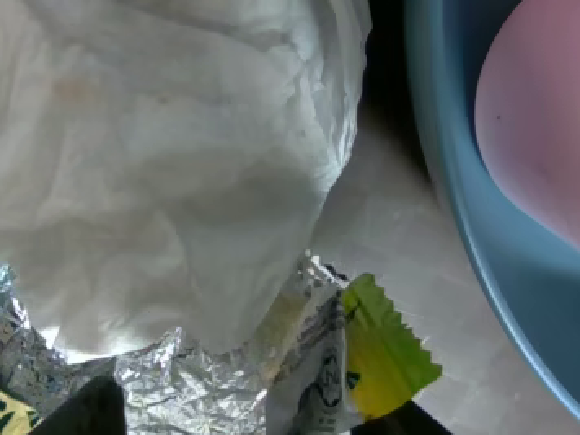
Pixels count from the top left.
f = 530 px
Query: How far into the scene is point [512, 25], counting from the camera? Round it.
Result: 4 in or so.
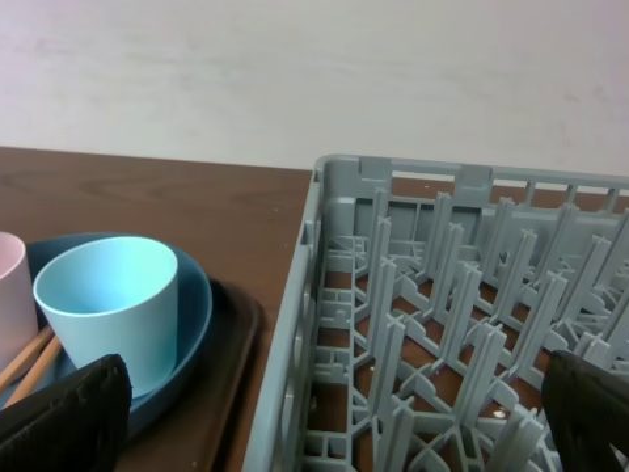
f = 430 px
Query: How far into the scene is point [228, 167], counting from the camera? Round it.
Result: 24 in or so.
